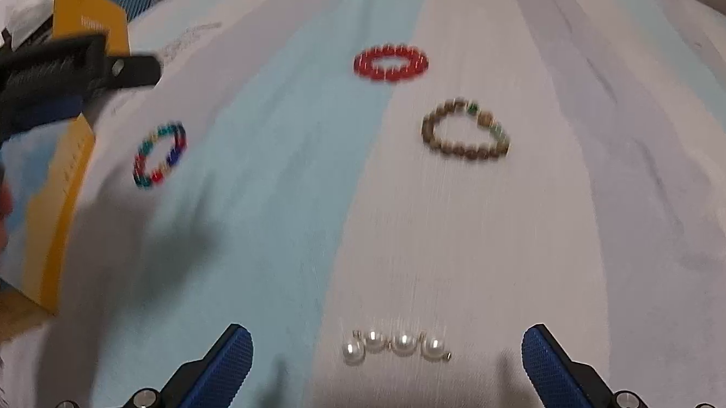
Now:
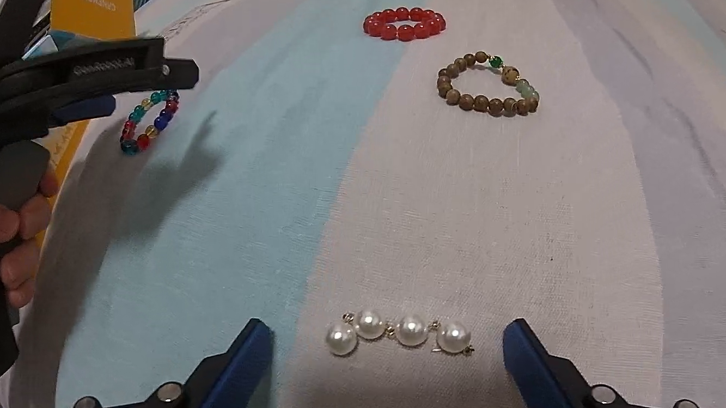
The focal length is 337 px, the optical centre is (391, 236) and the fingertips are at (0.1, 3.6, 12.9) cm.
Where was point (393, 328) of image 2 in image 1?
[391, 341]
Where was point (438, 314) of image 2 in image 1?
[424, 328]
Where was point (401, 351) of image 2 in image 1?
[398, 359]
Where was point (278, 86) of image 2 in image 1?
[277, 127]
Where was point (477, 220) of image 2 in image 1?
[455, 252]
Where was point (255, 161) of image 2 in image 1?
[264, 202]
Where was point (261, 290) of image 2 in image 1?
[283, 315]
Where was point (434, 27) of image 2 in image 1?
[418, 68]
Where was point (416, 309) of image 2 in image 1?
[407, 325]
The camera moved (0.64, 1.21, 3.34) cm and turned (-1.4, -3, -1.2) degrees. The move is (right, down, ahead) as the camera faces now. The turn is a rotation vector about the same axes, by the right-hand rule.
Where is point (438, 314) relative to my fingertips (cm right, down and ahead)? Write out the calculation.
Match in image 1: (424, 328)
Lens distortion: small
Without the rotation = (424, 328) rotated by (1.4, 3, 1.2) degrees = (440, 321)
Parallax in y = 321 − 314 = 7 px, too small to triangulate
Estimated depth ≈ 11.8 cm
Right of the camera = (x − centre x) × depth ÷ focal length = (438 − 391) × 11.8 ÷ 337 = 1.6 cm
Down from the camera = (y − centre y) × depth ÷ focal length = (314 − 236) × 11.8 ÷ 337 = 2.7 cm
From the fingertips = (right, down, depth) − fingertips = (1.6, 2.7, 11.8) − (0.1, 3.6, 12.9) = (1.5, -0.9, -1.1) cm
Between the fingers? maybe
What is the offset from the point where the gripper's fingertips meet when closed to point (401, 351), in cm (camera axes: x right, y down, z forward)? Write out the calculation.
Match in image 1: (398, 359)
Lens distortion: small
Without the rotation = (398, 359) rotated by (1.4, 3, 1.2) degrees = (413, 350)
Parallax in x = 413 − 401 = 12 px
Pixels from centre = 413 − 391 = 22 px
Depth = (focal length × move right − pixels from centre × move ahead) ÷ parallax = (337 × 0.64 − 22 × 3.34) ÷ 12 = (215.68 − 73.48) ÷ 12 = 142.2 ÷ 12 = 11.8 cm
Right of the camera ≈ 0.4 cm
Down from the camera ≈ 4.2 cm
From the fingertips = (right, down, depth) − fingertips = (0.4, 4.2, 11.8) − (0.1, 3.6, 12.9) = (0.3, 0.6, -1.1) cm
Between the fingers? yes
